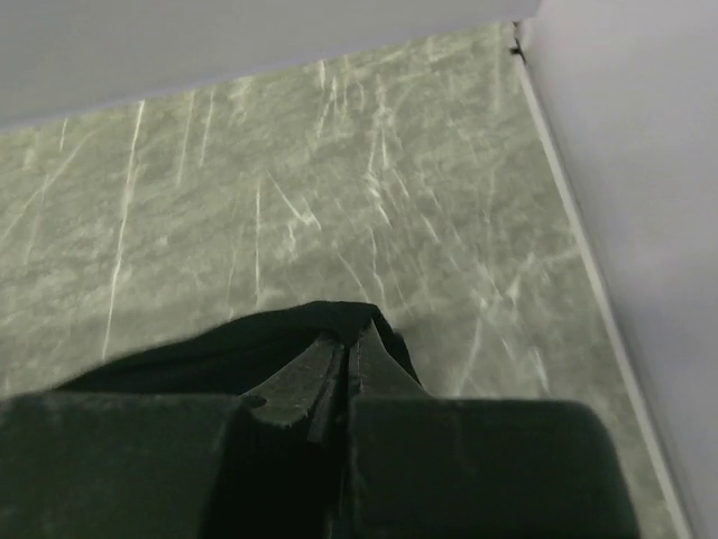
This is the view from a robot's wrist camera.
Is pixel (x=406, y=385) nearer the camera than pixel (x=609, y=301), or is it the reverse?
Pixel (x=406, y=385)
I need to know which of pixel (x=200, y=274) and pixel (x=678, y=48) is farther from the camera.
Pixel (x=200, y=274)
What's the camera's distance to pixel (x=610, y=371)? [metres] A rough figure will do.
0.33 m
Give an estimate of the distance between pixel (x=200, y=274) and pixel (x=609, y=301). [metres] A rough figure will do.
0.32 m
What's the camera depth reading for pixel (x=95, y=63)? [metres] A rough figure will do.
0.34 m
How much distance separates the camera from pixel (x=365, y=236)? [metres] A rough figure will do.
0.36 m
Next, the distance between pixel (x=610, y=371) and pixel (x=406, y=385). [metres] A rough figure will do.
0.31 m
